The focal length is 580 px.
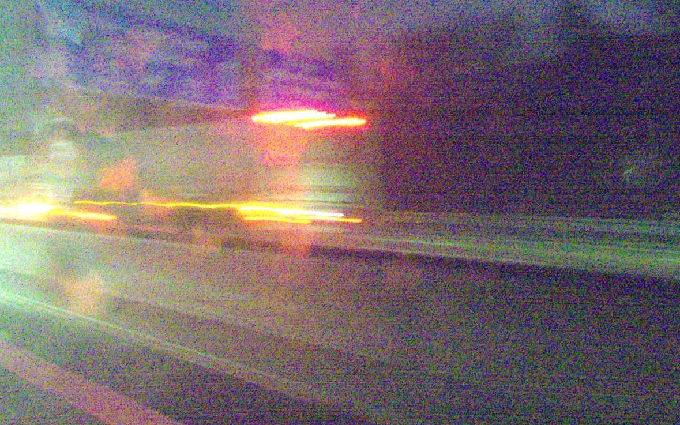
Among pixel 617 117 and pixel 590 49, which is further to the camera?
pixel 590 49

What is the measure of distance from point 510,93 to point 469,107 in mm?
3090

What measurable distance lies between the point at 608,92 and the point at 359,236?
30.6 metres

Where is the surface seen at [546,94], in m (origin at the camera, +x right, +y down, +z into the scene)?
(14.92, -8.29, 41.45)

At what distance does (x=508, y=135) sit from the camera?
121 feet

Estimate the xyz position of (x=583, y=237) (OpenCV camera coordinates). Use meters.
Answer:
(10.41, 1.02, 25.03)

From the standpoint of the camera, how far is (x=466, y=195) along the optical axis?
34590mm

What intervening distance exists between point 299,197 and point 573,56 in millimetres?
30353

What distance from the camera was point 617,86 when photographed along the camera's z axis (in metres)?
38.4

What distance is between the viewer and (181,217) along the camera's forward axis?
18969 mm

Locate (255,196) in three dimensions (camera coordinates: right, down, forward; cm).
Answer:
(-248, -47, 1699)

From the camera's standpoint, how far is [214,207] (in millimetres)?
18395

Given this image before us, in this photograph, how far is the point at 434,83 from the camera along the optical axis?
47.4 meters

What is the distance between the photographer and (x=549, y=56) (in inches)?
1595

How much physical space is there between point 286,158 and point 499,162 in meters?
23.1

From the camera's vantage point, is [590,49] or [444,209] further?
[590,49]

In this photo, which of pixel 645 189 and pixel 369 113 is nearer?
pixel 369 113

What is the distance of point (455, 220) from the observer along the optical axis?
28.7 meters

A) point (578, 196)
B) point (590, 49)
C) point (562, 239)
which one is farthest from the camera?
point (590, 49)

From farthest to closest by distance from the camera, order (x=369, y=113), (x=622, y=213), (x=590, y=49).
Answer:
(x=590, y=49) > (x=622, y=213) > (x=369, y=113)

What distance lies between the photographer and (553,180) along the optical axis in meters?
31.7

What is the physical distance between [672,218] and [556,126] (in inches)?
458

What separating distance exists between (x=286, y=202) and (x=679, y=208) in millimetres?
19373
